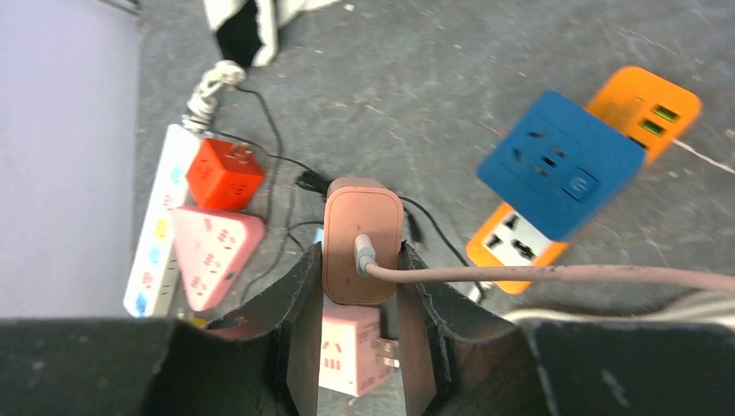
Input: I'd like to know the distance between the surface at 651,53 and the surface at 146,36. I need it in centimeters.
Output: 71.6
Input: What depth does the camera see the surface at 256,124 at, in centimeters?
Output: 46.2
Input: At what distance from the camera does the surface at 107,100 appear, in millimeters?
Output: 680
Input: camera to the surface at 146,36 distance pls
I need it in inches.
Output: 25.1
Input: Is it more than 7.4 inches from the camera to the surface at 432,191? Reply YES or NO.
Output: YES
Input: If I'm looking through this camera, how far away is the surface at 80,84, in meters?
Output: 0.645
